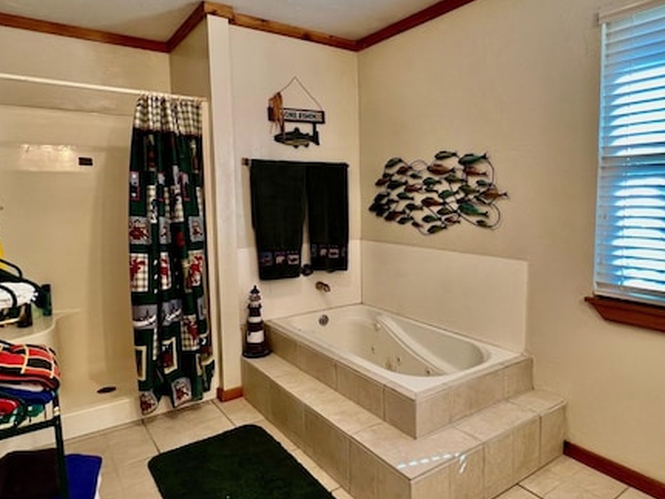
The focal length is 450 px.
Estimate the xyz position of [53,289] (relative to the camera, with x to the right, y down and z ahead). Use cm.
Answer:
(-186, 27, 333)

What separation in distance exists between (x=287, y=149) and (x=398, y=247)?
1058 mm

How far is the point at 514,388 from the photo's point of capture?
226 centimetres

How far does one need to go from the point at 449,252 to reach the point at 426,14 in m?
1.50

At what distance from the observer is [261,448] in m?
2.49

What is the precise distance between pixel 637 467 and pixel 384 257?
6.50ft

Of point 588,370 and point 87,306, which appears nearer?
point 588,370

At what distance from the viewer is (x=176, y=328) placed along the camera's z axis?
287cm

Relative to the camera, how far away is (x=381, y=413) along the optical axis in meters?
2.16

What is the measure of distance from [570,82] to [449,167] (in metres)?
0.85

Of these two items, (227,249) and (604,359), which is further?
(227,249)

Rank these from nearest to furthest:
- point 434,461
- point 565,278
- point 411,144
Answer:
point 434,461 → point 565,278 → point 411,144

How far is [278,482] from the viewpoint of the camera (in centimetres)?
219

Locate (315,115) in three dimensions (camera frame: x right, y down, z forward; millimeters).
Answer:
(-106, -980, 3329)

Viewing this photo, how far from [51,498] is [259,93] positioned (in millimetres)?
2418

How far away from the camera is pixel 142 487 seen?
227cm

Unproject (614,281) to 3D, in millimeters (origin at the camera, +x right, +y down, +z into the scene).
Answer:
(1295, 149, 1929)

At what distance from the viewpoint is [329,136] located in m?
3.43

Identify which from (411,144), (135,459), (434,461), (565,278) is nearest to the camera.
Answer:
(434,461)

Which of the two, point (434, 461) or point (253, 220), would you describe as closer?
point (434, 461)

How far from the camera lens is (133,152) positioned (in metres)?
2.74

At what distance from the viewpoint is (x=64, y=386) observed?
3.21 meters

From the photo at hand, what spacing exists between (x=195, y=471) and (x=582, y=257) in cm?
216
